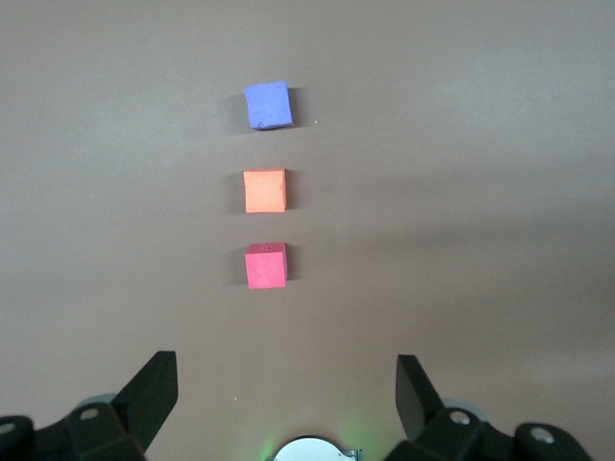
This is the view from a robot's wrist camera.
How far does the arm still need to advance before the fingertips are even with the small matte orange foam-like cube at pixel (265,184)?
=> around 408 mm
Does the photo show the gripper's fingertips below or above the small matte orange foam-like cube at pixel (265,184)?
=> below
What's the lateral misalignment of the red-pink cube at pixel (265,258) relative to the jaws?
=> 61 mm to the left
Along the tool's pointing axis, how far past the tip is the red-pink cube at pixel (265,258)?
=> around 426 mm
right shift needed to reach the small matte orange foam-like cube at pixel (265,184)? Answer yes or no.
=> no
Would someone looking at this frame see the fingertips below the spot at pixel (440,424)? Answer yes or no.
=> no
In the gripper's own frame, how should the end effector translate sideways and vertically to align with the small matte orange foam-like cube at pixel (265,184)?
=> 58 mm to the left; 102 mm up
